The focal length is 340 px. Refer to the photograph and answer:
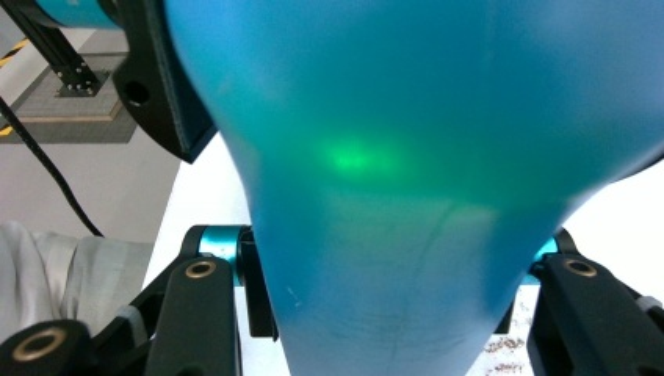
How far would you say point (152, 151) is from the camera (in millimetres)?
1284

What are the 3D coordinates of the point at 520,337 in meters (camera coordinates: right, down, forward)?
(0.117, 0.093, 0.210)

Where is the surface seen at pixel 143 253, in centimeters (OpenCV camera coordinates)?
(-21.7, 7.5, 39.0)

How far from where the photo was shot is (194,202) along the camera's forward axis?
0.283m

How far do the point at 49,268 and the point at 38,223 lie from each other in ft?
3.515

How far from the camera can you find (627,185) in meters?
0.272

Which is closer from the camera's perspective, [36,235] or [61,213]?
[36,235]

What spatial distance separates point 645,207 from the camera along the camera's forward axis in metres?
0.259

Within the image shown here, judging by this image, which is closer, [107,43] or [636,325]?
[636,325]

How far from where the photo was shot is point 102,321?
33.8 centimetres

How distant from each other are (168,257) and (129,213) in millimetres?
1019

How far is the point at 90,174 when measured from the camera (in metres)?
1.227

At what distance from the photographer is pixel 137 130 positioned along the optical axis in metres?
1.353

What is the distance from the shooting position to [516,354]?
204 millimetres

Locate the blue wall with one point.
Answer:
[407, 195]

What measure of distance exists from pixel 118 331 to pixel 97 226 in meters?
1.262

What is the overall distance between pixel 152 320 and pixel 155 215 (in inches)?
45.78

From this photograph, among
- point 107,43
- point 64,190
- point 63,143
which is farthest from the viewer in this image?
point 107,43
